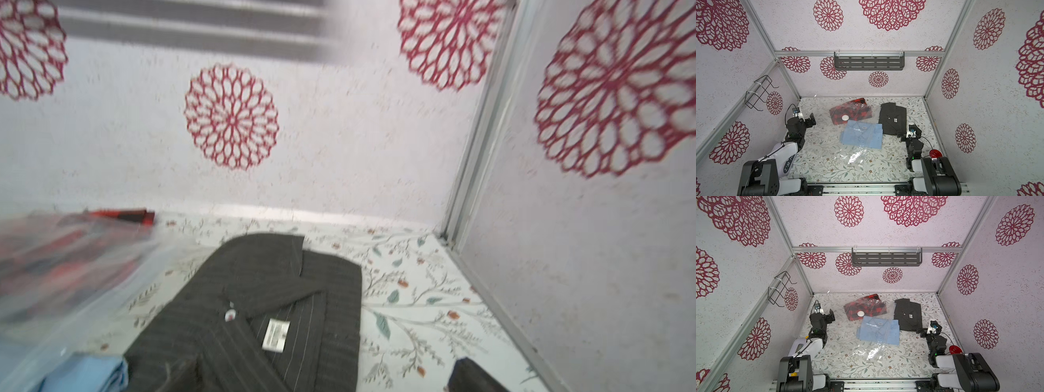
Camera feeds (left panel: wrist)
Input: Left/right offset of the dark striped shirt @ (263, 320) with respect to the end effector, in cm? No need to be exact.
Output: 7 to the left
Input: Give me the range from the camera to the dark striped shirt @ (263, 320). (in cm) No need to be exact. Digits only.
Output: 29
